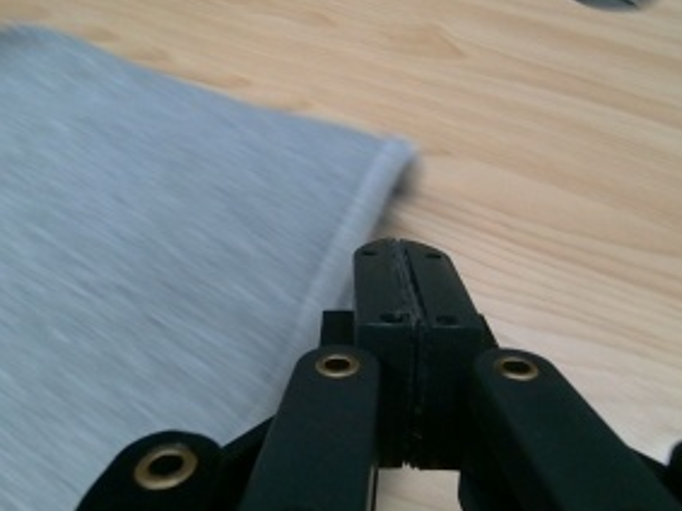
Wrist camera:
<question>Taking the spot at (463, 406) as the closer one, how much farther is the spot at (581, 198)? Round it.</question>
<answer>11 cm</answer>
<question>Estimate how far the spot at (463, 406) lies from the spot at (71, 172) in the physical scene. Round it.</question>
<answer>16 cm</answer>
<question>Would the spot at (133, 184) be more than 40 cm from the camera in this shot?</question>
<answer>no</answer>
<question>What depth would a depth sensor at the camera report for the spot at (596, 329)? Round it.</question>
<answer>16 cm</answer>
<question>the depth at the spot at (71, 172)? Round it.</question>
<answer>19 cm</answer>
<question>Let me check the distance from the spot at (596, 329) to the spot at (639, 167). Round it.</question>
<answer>8 cm</answer>
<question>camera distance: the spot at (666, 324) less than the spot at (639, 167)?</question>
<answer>yes</answer>
